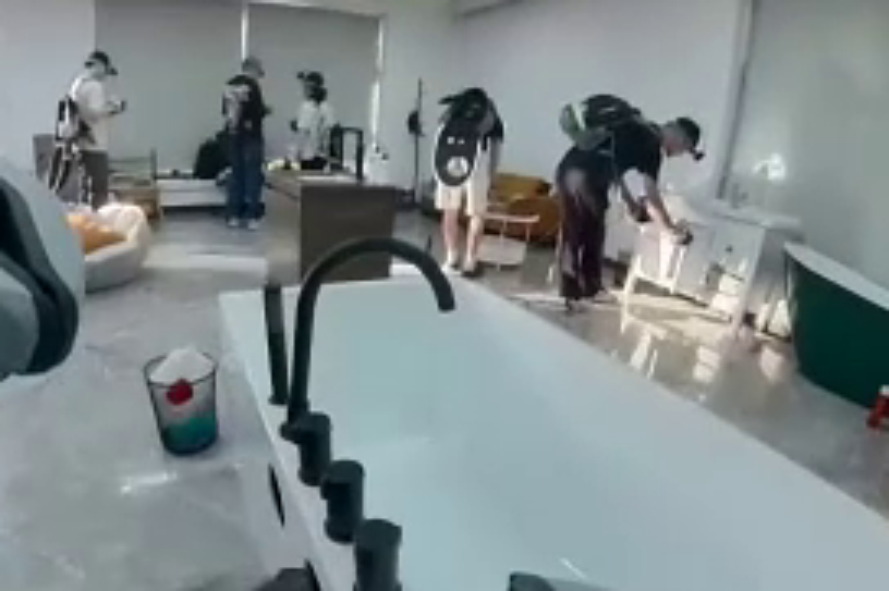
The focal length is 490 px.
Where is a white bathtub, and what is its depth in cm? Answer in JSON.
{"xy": [504, 439], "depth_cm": 131.0}
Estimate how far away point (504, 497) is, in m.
1.267
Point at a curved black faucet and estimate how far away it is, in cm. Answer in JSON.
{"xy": [374, 243], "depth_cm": 61.3}
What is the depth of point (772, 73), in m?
2.886
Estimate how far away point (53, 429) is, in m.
1.544
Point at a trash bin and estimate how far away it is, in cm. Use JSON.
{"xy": [184, 377], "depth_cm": 151.1}
